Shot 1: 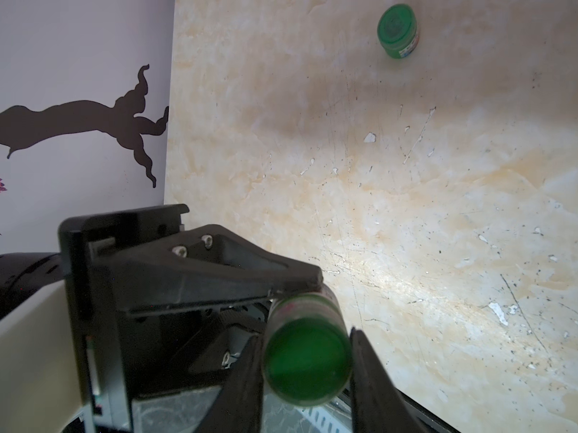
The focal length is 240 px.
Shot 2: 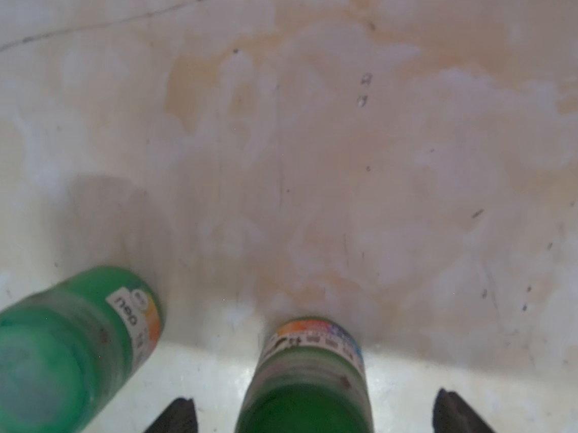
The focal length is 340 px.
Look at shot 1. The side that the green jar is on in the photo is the right.
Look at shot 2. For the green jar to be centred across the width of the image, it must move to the right.
